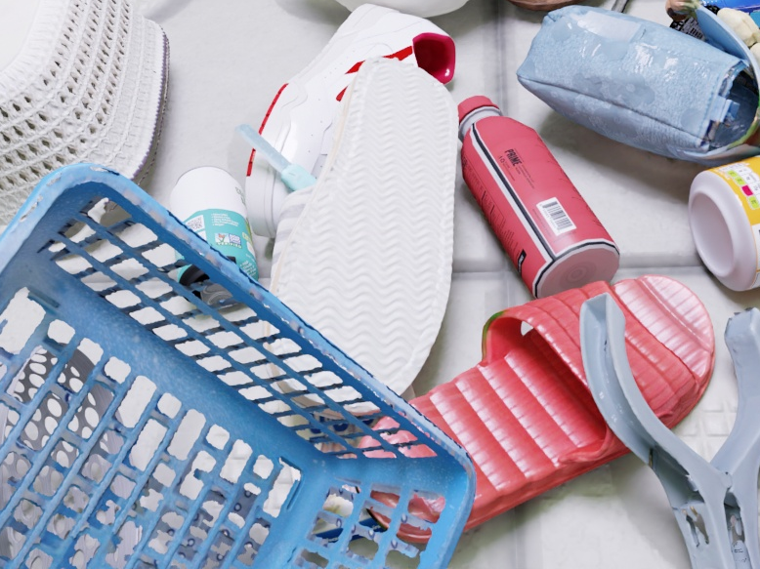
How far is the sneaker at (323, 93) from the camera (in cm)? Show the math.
Edge pixels: (248, 217), (452, 38)
Physical span parallel to the image plane ~ 20.4 cm
Span in pixels = sqrt((452 - 248)**2 + (217 - 38)**2) = 271 px
Focal length ~ 900 px
Distance from the camera = focal length * physical span / span in pixels = 900 * 20.4 / 271 = 67.7 cm
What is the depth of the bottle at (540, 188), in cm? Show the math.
Edge pixels: (462, 102), (584, 285)
Physical span parallel to the image plane ~ 15.3 cm
Span in pixels = sqrt((584 - 462)**2 + (285 - 102)**2) = 220 px
Distance from the camera = focal length * physical span / span in pixels = 900 * 15.3 / 220 = 62.6 cm
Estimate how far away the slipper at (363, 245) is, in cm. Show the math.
Edge pixels: (411, 63), (344, 353)
Physical span parallel to the image plane ~ 19.1 cm
Span in pixels = sqrt((411 - 344)**2 + (353 - 63)**2) = 298 px
Distance from the camera = focal length * physical span / span in pixels = 900 * 19.1 / 298 = 57.7 cm
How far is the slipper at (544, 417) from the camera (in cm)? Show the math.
Edge pixels: (448, 435), (707, 310)
Physical span parallel to the image plane ~ 16.3 cm
Span in pixels = sqrt((707 - 448)**2 + (435 - 310)**2) = 288 px
Distance from the camera = focal length * physical span / span in pixels = 900 * 16.3 / 288 = 50.9 cm
